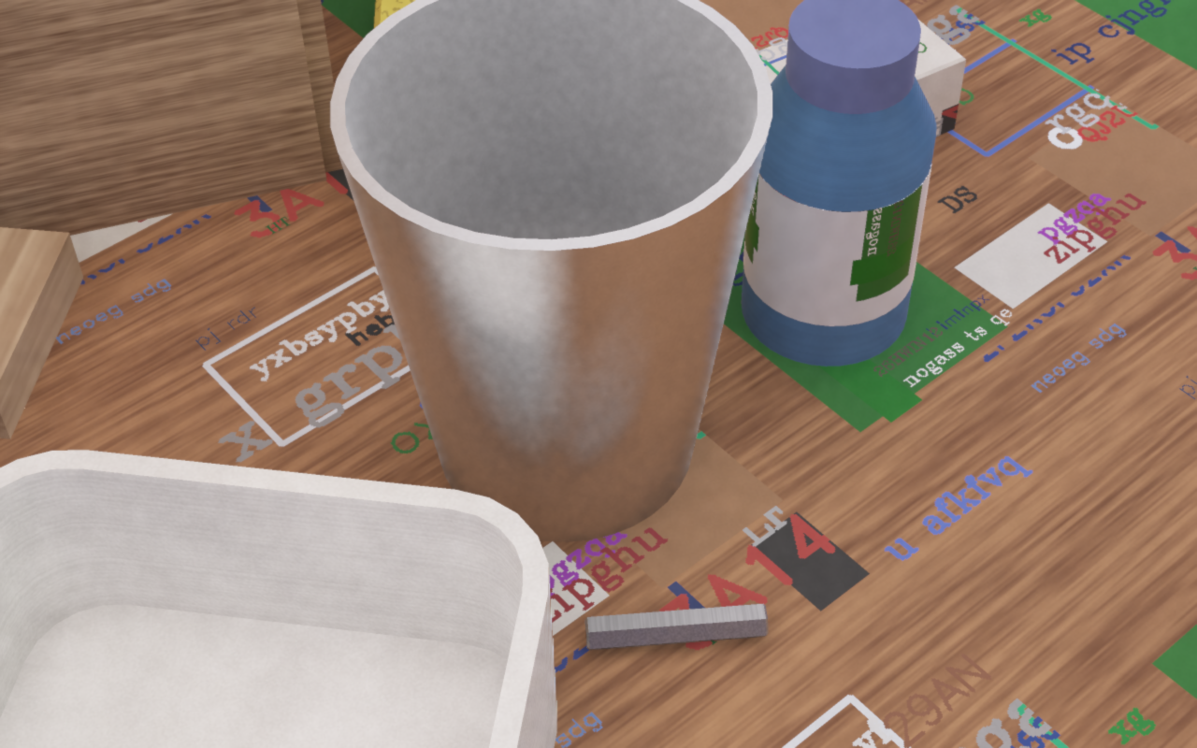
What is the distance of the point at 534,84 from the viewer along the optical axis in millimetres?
412

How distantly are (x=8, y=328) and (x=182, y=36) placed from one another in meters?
0.087

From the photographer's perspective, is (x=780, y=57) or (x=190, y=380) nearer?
(x=190, y=380)

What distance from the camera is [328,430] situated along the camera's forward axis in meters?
0.450

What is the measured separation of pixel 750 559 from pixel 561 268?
0.364 feet

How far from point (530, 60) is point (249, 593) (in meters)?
0.136

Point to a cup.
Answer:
(556, 151)

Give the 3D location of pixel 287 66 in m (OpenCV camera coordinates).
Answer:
(-0.083, -0.082, 0.481)

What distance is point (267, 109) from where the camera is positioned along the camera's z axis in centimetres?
48.9

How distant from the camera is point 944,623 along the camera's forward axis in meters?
0.408

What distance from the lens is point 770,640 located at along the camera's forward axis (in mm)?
406

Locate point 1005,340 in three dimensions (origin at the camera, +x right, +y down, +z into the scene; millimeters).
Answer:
(106, -9, 467)

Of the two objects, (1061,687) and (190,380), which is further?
(190,380)

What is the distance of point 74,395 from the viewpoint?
45.9 centimetres

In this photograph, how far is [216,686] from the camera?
396 millimetres

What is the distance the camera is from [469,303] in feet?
1.164

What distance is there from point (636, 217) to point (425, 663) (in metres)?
0.117

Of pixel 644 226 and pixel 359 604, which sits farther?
pixel 359 604
